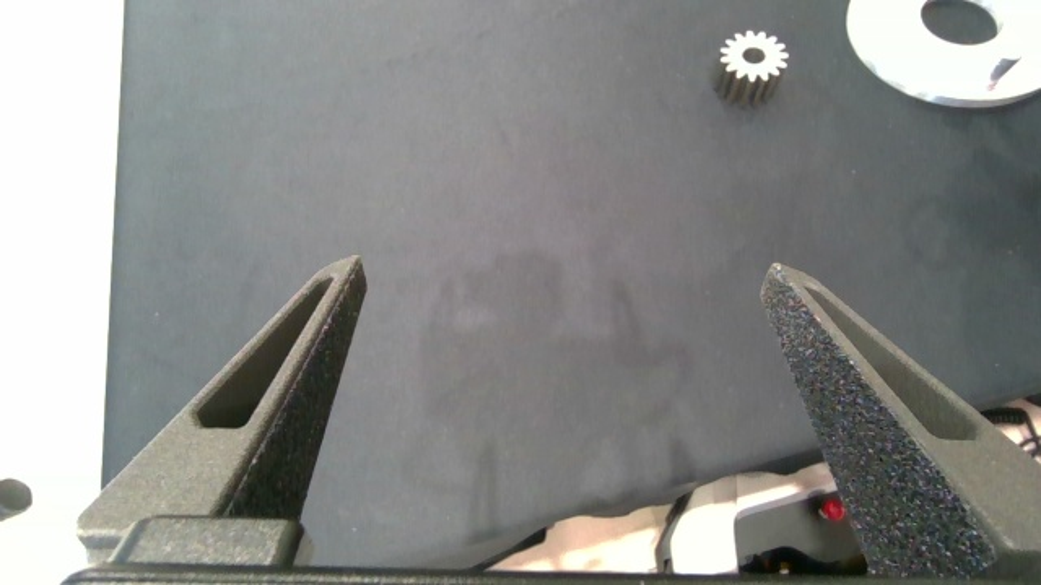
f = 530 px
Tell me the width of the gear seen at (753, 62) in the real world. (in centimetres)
That'd be about 3.8 centimetres.

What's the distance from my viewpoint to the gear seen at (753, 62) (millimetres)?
It's roughly 351 millimetres from the lens.

